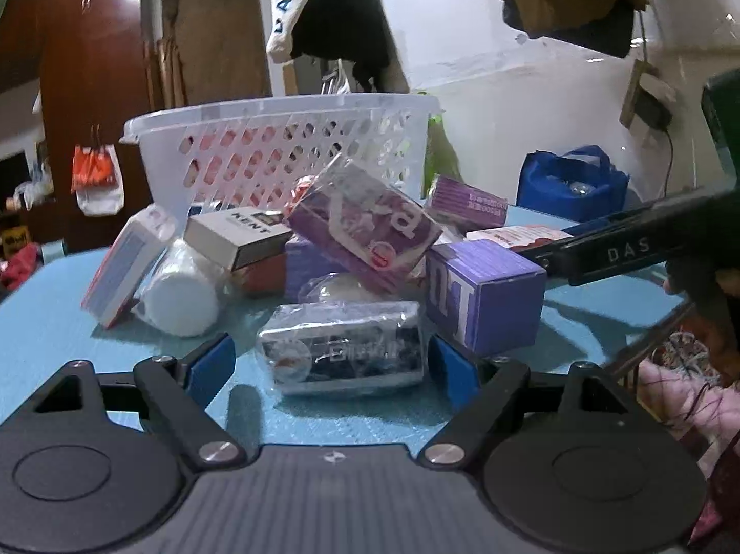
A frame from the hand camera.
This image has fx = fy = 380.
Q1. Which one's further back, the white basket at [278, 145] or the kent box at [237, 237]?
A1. The white basket is farther.

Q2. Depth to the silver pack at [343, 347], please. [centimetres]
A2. Depth: 14.1 centimetres.

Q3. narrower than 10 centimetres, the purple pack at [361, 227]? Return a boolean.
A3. True

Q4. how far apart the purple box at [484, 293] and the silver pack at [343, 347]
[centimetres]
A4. That's roughly 6.4 centimetres.

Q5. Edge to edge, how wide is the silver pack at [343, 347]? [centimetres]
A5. About 3.8 centimetres across.

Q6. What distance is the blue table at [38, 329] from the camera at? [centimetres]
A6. That's 21.1 centimetres.

